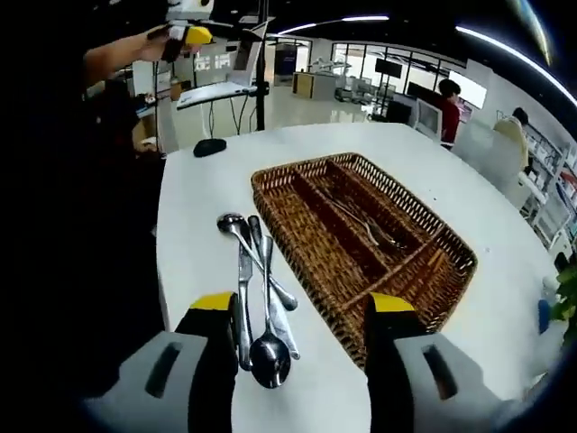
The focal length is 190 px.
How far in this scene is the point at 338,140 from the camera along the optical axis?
1.918 feet

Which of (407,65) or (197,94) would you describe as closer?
(197,94)

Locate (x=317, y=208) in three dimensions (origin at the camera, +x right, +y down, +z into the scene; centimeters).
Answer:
(3.2, -0.4, 31.3)

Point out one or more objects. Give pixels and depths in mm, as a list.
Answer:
- basket (361, 239): 239 mm
- loose cutlery (265, 298): 213 mm

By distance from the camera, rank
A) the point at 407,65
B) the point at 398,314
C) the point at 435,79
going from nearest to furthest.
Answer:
1. the point at 398,314
2. the point at 435,79
3. the point at 407,65

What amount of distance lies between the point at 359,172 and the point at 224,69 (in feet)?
19.854

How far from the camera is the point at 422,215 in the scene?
11.95 inches

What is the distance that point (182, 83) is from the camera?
403.7 cm

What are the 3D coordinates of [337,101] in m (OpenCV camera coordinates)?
(1.159, -3.248, 4.869)

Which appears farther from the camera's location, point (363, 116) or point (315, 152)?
point (363, 116)

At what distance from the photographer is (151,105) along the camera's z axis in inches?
48.50

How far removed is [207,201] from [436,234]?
41.5 centimetres

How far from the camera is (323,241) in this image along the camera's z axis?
28.5 cm

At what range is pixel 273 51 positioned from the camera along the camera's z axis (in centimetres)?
440.1

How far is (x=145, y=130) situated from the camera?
1297mm

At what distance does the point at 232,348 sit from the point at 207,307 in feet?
0.086

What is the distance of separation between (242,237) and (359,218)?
0.198 m

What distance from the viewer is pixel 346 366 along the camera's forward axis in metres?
0.155
